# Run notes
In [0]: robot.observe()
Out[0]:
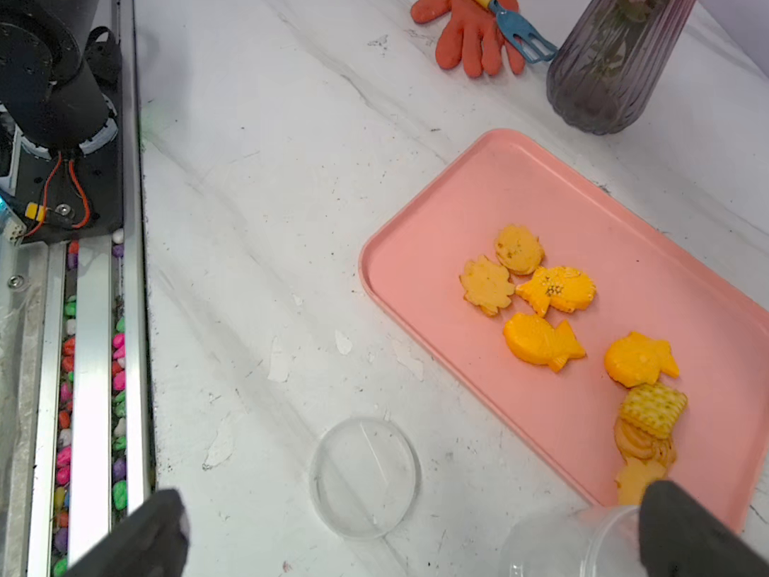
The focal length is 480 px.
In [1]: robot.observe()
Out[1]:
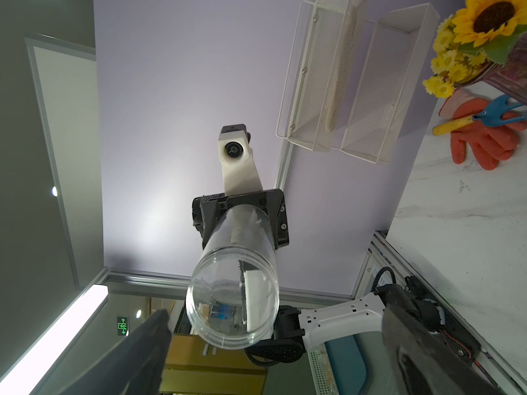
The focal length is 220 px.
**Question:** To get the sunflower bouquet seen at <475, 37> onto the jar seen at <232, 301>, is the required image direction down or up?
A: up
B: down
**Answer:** B

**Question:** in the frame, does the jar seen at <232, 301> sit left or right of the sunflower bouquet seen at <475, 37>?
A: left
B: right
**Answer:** A

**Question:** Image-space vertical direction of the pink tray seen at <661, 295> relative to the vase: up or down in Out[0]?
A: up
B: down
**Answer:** B

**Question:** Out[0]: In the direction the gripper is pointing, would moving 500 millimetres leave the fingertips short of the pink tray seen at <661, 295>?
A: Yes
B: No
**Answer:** B

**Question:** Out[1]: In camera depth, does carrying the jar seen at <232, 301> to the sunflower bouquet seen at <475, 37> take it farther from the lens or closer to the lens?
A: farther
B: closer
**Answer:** A

